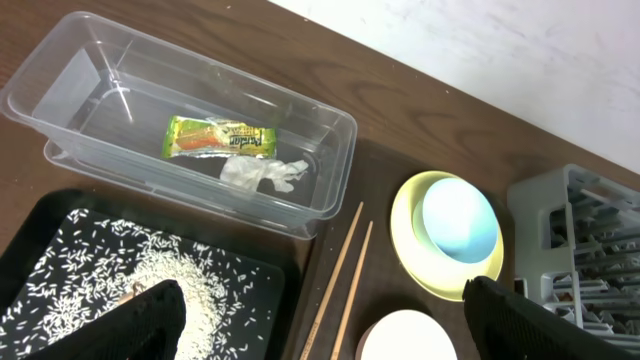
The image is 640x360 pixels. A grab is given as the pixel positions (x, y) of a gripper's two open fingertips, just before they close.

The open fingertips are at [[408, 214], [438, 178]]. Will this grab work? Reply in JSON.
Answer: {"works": false, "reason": "too_narrow"}

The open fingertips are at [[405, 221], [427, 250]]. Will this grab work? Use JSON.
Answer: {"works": false, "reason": "finger_hits_object"}

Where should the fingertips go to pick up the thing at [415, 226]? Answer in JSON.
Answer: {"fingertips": [[410, 170], [437, 221]]}

